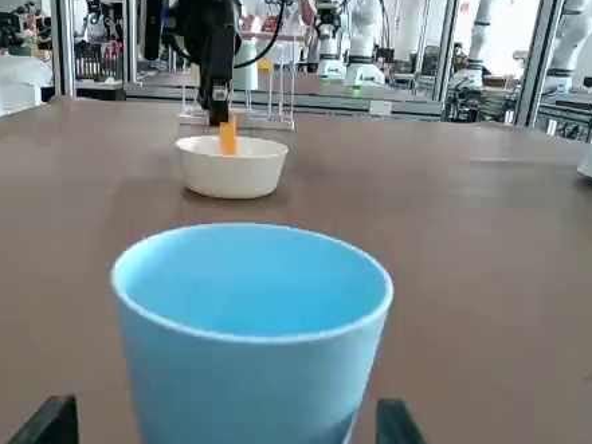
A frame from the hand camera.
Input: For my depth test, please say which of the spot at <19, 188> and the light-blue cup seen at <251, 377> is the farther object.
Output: spot at <19, 188>
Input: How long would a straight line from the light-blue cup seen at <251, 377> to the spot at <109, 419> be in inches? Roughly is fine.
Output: 5
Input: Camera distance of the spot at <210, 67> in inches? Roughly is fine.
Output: 24
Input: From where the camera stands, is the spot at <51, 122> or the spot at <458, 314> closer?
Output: spot at <458, 314>
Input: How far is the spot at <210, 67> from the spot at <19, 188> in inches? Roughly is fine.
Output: 10
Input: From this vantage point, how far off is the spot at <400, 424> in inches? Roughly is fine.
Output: 5
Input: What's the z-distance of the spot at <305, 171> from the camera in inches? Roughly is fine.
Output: 27
